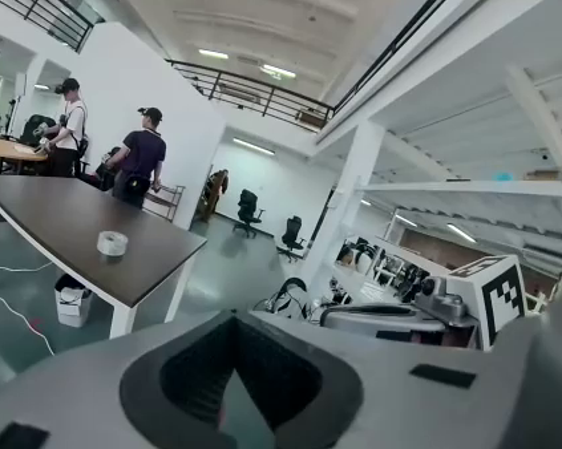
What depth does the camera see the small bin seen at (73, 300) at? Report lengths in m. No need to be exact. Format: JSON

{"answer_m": 0.7}

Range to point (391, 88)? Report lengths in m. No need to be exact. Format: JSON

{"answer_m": 1.7}

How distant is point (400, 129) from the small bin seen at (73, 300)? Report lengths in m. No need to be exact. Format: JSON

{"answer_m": 3.8}

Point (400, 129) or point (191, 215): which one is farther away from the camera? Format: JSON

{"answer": "point (191, 215)"}

